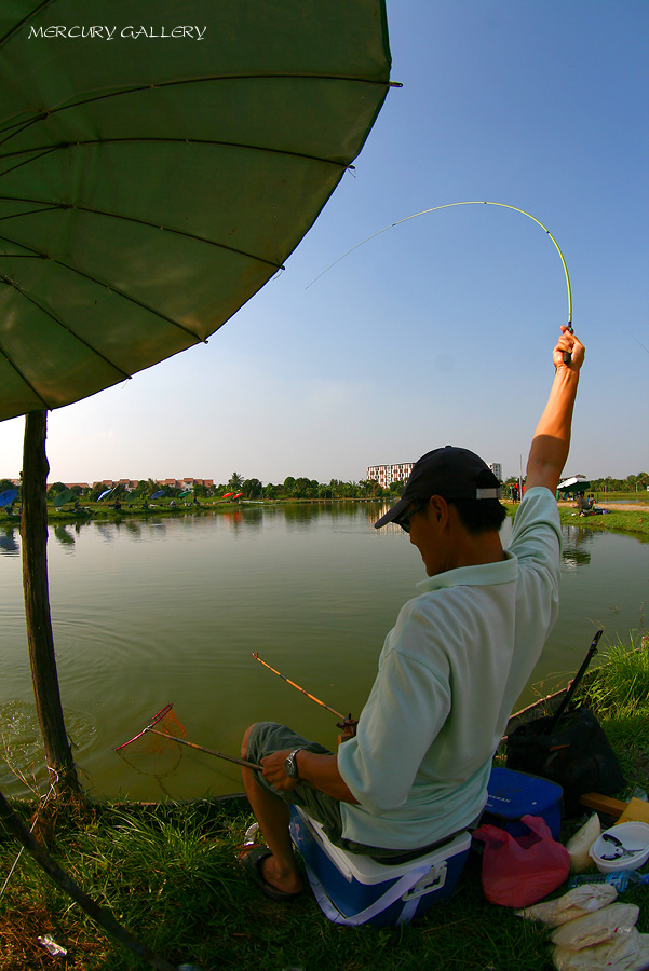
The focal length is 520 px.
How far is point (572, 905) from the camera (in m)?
1.733
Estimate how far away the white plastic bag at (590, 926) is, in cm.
161.9
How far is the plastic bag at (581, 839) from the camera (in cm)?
210.2
